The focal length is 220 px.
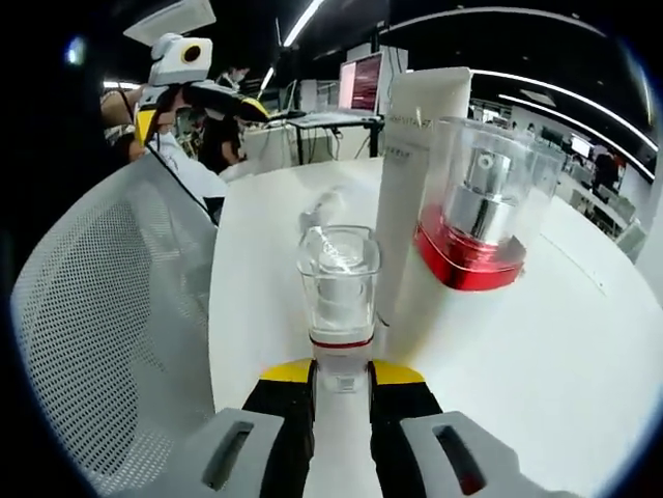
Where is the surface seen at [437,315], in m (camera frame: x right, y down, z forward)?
(0.036, 0.022, 0.077)

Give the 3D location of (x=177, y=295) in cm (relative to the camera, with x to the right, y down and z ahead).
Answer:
(-19.8, 4.3, 20.0)

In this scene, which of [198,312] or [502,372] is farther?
[198,312]

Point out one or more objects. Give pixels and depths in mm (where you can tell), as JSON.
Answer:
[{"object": "red-based jar", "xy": [478, 223], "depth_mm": 56}, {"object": "small clear-capped bottle", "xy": [338, 291]}, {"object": "white table", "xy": [539, 363]}, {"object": "tall white tube", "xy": [406, 196], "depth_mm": 100}]

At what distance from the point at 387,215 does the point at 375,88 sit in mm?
675

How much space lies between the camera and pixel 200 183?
70.9 centimetres

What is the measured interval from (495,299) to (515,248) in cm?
19.7

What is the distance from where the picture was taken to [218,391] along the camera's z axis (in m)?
0.131

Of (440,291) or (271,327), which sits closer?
(440,291)

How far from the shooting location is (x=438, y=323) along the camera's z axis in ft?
0.259

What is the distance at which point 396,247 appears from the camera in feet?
0.389

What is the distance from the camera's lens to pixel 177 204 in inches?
9.98

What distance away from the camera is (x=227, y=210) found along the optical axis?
37.8 centimetres

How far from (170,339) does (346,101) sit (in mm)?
949

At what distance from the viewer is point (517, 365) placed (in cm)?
14.0

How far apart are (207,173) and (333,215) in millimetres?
783

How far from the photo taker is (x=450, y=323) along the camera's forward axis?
80 millimetres

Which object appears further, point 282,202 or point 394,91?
point 282,202
